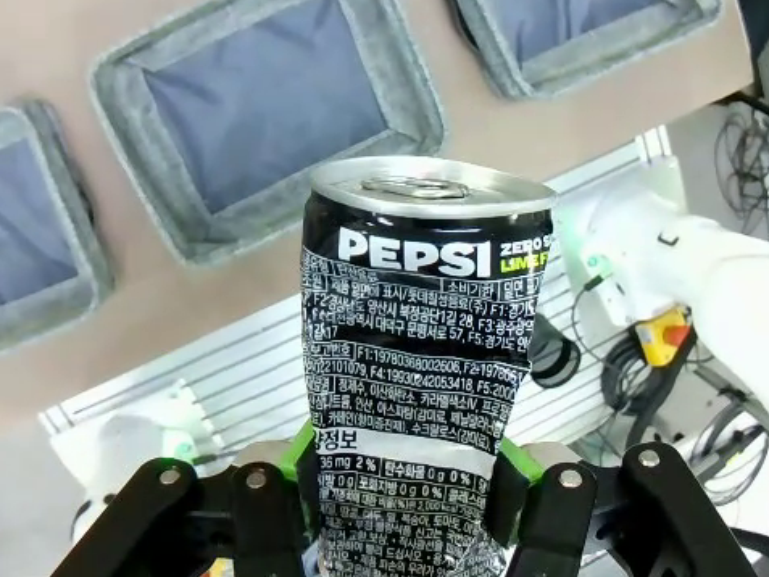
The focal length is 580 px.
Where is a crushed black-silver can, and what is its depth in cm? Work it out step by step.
Pixel: (424, 342)
Edges: (306, 376), (516, 392)
Size in the image = √((516 − 306)² + (392 − 376)²) = 211 px
Physical size ≈ 4.1 cm
Depth = focal length × physical size ÷ size in the image = 580 × 4.1 ÷ 211 = 11.3 cm
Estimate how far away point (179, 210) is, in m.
0.571
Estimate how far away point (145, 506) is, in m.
0.093
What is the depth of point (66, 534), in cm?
170.7
